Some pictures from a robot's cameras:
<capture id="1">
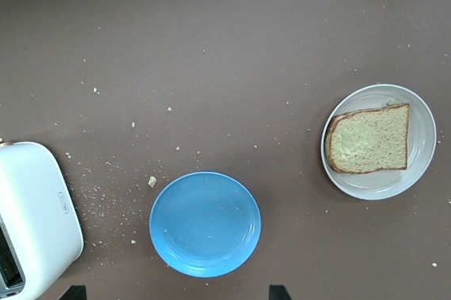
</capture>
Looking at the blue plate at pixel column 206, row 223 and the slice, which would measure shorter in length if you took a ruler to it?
The slice

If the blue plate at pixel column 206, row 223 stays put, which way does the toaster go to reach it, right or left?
Right

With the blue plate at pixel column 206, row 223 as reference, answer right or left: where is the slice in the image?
Right

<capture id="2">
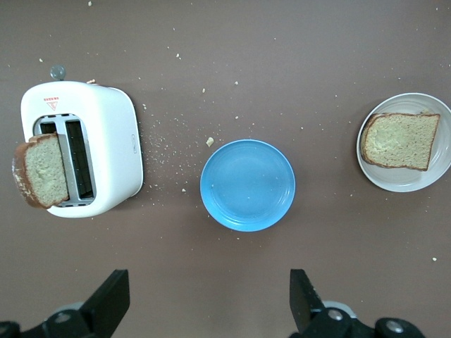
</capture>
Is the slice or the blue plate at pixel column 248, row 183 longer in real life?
The blue plate

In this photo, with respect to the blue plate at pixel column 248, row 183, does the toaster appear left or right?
Left

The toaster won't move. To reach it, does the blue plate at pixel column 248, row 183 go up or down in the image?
Up

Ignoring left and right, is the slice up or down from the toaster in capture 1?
Up

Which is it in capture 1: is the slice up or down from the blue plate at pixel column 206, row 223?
Up

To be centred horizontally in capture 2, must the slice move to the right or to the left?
Right

